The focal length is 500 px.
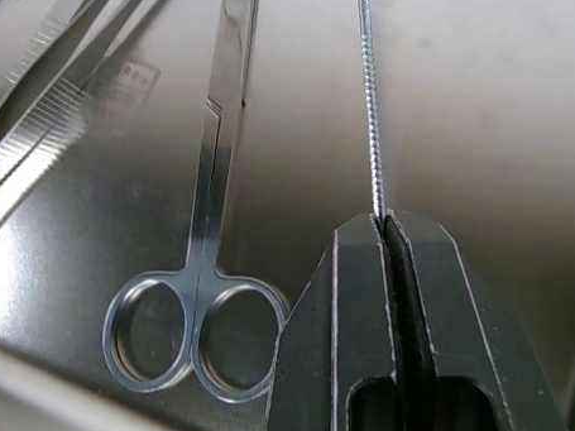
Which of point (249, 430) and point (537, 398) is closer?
point (537, 398)

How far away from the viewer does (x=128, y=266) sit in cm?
12.5

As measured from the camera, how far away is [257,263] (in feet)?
0.373

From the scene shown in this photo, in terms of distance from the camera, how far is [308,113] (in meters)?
0.125

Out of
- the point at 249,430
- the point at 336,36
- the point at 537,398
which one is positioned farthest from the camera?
the point at 336,36

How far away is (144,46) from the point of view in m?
0.153

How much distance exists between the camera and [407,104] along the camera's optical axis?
120 millimetres

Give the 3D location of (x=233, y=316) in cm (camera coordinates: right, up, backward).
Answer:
(-1.2, -2.2, -11.2)

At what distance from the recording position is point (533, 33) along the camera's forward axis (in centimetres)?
12.0

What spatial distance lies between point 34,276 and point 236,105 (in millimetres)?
68

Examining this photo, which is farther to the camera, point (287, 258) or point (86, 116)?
point (86, 116)

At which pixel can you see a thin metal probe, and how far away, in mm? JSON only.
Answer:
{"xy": [369, 85], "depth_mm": 124}

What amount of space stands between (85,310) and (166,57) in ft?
0.246

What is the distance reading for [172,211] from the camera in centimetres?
12.6

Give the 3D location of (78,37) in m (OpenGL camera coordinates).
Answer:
(-0.067, 0.058, -0.162)

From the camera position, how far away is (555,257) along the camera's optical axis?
98mm

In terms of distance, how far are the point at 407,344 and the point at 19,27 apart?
0.558 ft

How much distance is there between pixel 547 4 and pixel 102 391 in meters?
0.146
